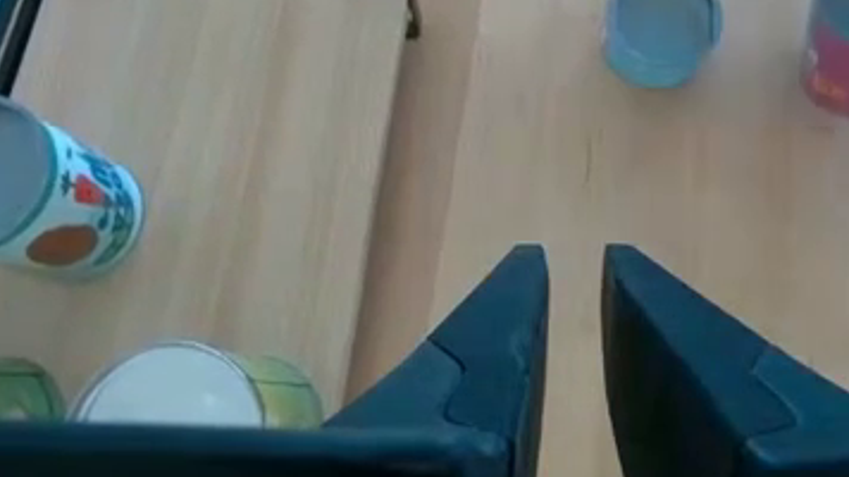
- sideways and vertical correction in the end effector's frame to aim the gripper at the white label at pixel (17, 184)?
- 201 millimeters left and 63 millimeters down.
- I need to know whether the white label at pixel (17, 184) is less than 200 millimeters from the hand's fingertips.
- No.
